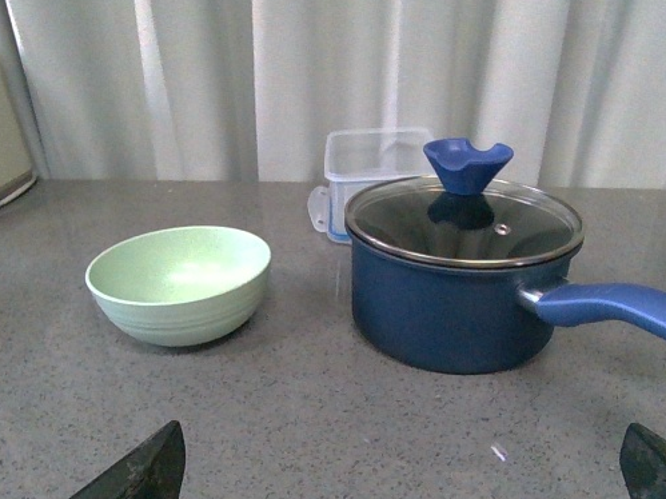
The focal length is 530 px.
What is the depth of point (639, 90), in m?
0.67
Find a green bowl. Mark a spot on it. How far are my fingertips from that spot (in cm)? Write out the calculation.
Where the fingertips would meet: at (390, 436), depth: about 10.0 cm
Green bowl: at (180, 284), depth: about 45.5 cm
Forward = object depth - fingertip depth = 45.5 - 10.0 = 35.5 cm
Right of the fingertips: about -15.2 cm
Down from the fingertips: about -5.0 cm
Distance = sqrt(forward^2 + right^2 + down^2) = sqrt(35.5^2 + (-15.2)^2 + (-5.0)^2) = 38.9 cm
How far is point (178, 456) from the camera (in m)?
0.10
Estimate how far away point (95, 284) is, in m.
0.38
